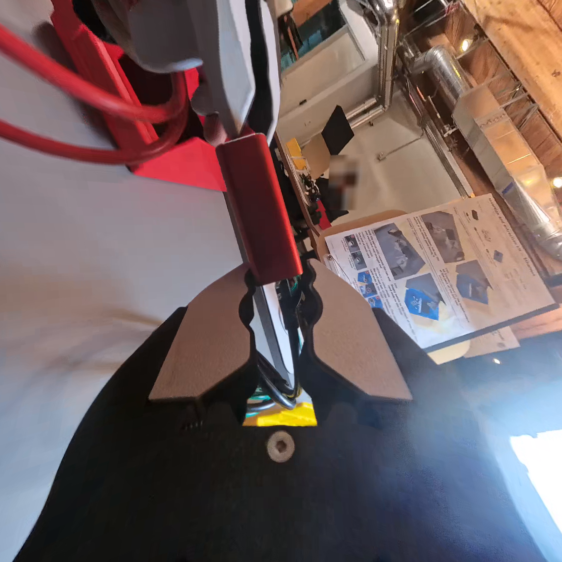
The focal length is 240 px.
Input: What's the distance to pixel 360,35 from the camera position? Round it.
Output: Roughly 442 centimetres.
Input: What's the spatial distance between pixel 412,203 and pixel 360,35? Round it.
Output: Straight line: 331 centimetres.
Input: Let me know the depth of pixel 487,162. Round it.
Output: It's roughly 271 centimetres from the lens.
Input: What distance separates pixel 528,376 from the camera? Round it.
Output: Depth: 242 centimetres.
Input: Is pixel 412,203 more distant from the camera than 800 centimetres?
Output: Nope
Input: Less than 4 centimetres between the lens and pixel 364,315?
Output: Nope
